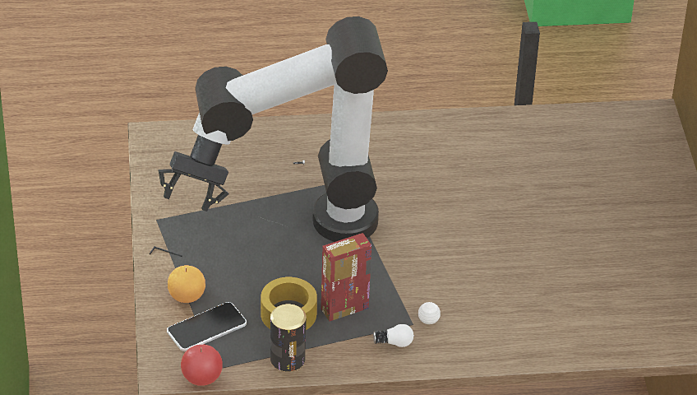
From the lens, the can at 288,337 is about four hundred eight centimetres away.
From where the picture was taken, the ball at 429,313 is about four hundred twenty-two centimetres away.
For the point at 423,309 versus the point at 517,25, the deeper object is the point at 517,25.
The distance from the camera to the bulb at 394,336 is four hundred eighteen centimetres.
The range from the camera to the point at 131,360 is five hundred eighteen centimetres.
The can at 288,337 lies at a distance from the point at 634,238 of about eighty centimetres.
